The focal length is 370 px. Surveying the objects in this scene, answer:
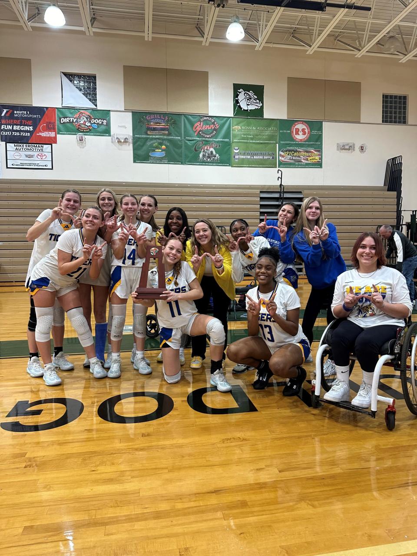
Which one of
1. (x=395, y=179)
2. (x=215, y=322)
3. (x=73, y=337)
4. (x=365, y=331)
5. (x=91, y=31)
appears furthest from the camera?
(x=395, y=179)

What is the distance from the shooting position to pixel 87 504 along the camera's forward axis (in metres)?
1.62

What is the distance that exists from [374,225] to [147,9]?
797cm

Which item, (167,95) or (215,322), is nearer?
(215,322)

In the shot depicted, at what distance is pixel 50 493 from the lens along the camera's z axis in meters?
1.71

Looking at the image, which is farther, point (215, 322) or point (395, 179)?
point (395, 179)

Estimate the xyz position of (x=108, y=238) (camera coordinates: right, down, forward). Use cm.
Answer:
(-83, -33, 312)

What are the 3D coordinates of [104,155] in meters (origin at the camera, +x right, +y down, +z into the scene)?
(-2.73, -3.21, 9.83)

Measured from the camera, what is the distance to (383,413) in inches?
98.3

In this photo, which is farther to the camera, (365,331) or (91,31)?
(91,31)

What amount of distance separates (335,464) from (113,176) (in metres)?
9.33

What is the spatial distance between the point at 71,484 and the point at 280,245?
2269 mm

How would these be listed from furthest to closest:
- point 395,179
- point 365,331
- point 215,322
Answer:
1. point 395,179
2. point 215,322
3. point 365,331

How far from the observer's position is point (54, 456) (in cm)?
201

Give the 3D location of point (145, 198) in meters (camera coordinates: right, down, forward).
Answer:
(-0.56, -0.71, 3.35)

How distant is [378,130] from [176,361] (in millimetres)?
10846

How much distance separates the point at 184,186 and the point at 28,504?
9.19 metres

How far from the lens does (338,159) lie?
10.9m

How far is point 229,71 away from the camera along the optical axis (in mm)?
10195

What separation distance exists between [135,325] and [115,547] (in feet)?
6.34

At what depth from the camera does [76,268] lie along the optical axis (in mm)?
2846

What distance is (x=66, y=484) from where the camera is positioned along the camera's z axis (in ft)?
5.82

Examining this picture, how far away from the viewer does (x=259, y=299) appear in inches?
111
